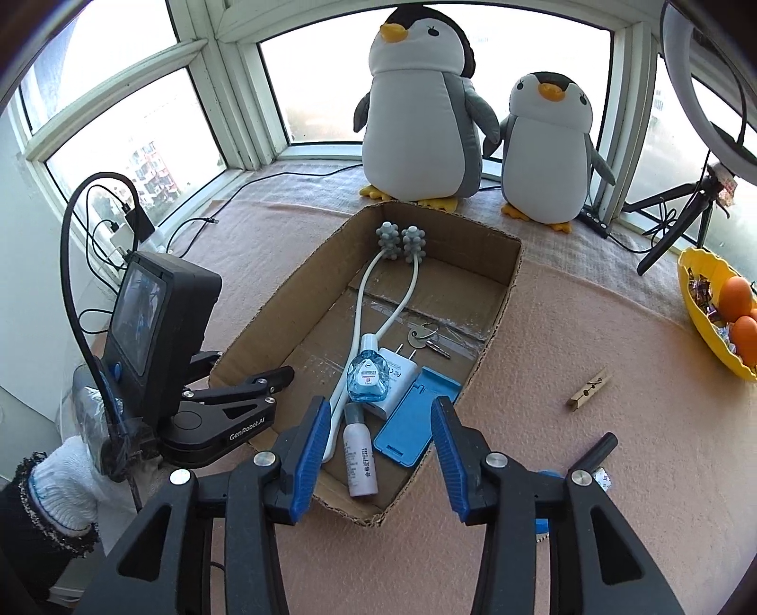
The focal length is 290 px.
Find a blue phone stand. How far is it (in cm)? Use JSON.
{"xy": [417, 417], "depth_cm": 21.7}
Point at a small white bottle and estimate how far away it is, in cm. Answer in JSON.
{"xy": [361, 459], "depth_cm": 19.1}
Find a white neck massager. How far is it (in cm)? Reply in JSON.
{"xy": [359, 306], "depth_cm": 27.3}
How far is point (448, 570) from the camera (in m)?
0.157
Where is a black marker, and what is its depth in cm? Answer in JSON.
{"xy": [596, 452], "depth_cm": 17.2}
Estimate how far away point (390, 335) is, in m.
0.268
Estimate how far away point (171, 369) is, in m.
0.114
